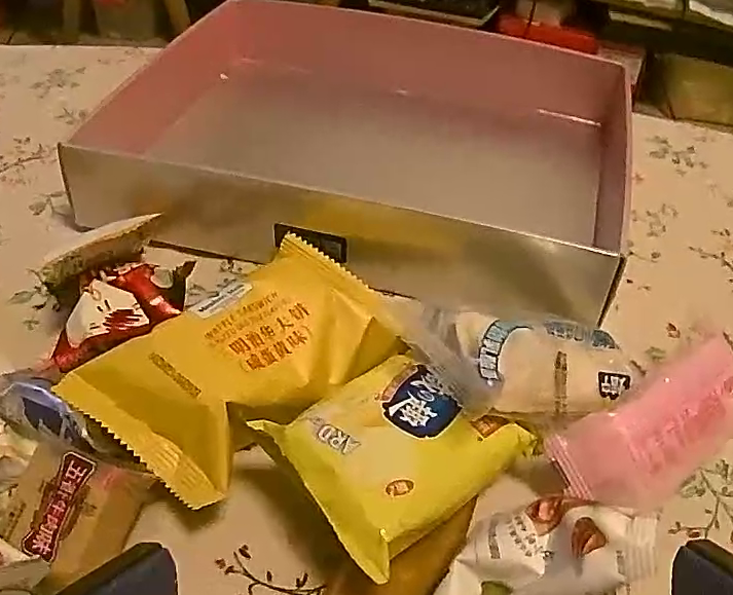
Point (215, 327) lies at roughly 252 mm from the camera.
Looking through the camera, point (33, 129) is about 430 mm away.
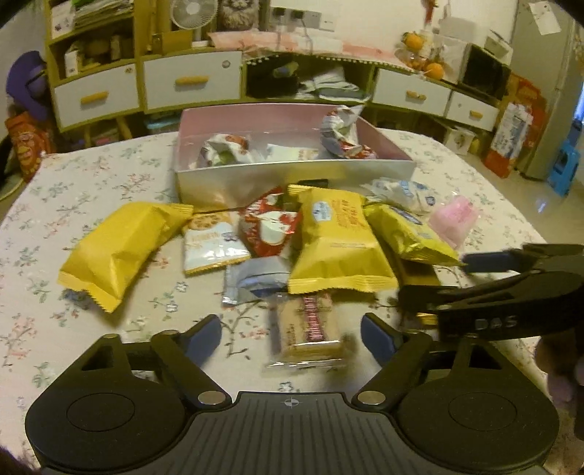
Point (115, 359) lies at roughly 68 mm from the camera.
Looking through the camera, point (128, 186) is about 270 mm away.
